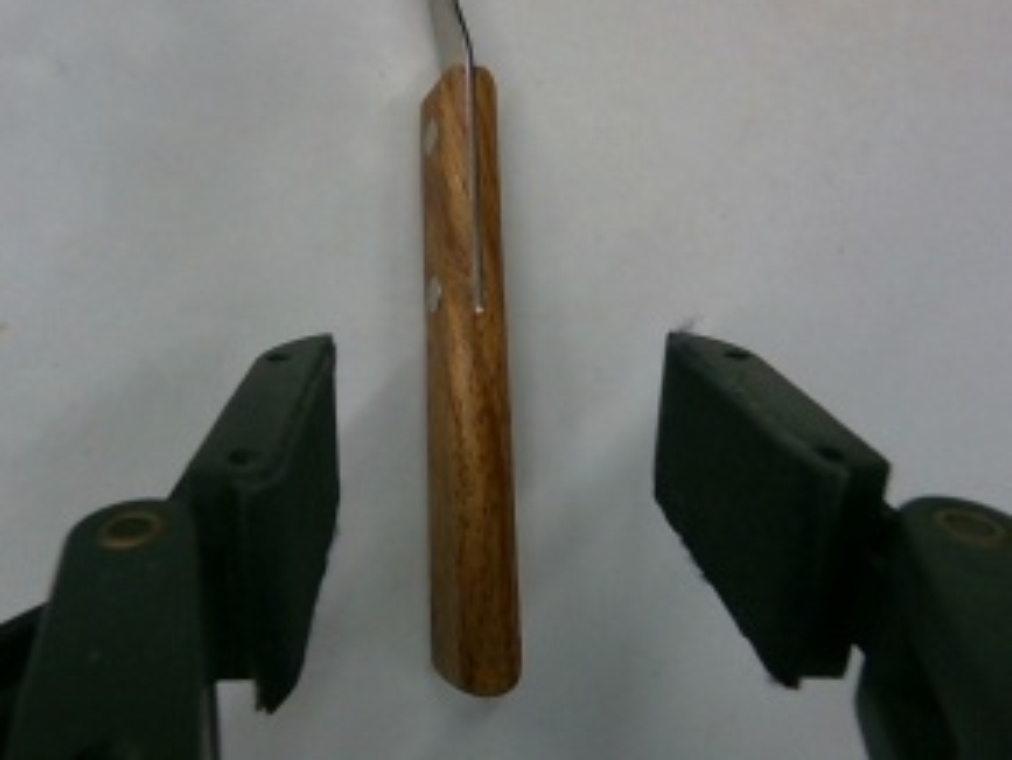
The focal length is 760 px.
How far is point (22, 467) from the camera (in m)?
0.128
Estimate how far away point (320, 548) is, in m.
0.088
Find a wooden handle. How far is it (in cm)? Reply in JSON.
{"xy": [470, 488], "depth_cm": 11.7}
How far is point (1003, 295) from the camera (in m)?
0.136
